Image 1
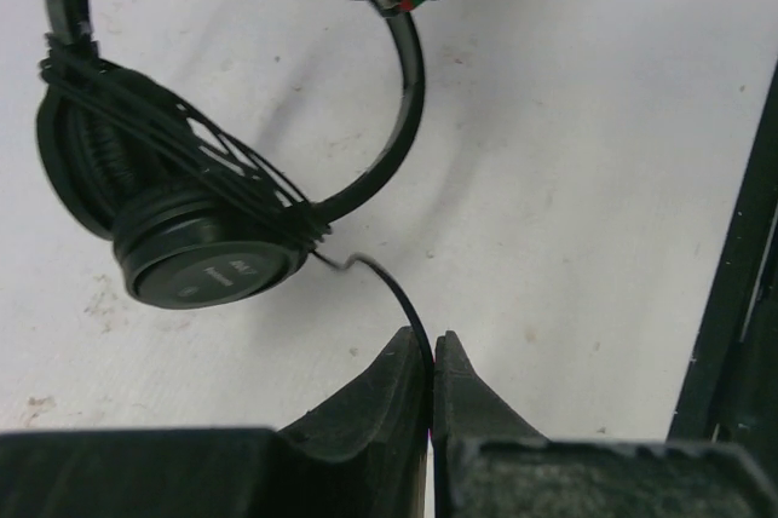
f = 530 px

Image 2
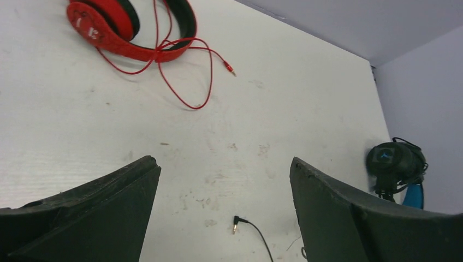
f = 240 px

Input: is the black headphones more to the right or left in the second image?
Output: right
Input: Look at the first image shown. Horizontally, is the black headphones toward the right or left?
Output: left
